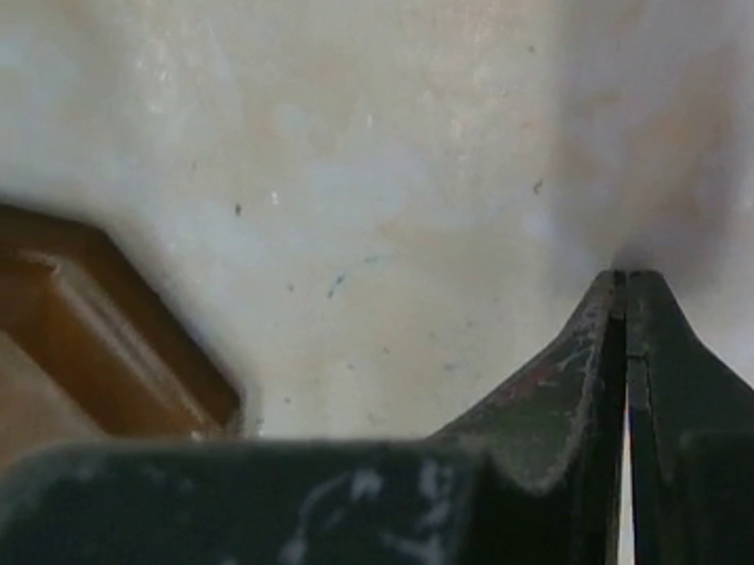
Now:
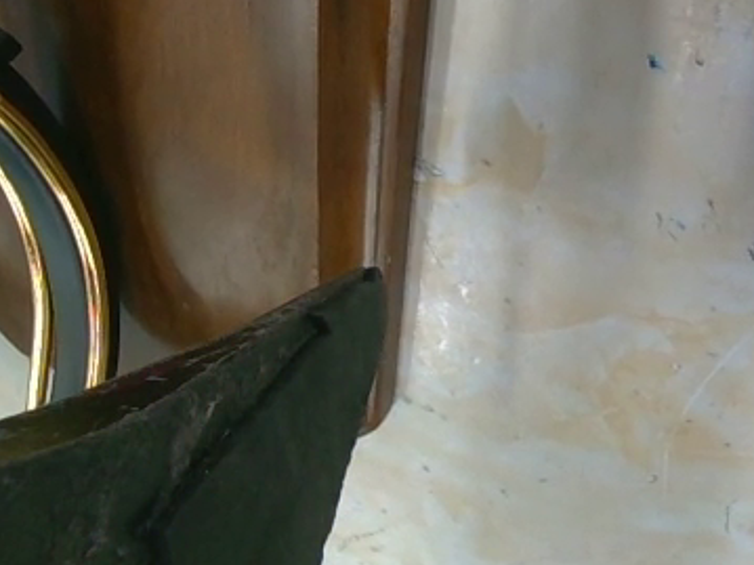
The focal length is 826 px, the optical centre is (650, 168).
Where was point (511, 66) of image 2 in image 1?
hidden
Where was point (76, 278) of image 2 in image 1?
out of view
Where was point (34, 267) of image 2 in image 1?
out of view
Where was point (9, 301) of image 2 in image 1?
out of view
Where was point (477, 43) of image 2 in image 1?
hidden
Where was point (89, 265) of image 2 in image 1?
out of view
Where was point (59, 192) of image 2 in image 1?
out of view
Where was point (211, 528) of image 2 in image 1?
on the gripper
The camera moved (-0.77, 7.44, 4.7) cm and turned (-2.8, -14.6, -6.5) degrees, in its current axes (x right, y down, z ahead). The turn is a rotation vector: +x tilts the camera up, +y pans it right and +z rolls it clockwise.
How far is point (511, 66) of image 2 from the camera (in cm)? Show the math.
Same point in image 1: hidden, so can't triangulate
Depth by eye ≈ 15.2 cm
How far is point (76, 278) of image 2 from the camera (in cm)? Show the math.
Same point in image 1: out of view, so can't triangulate
Depth by eye ≈ 18.2 cm
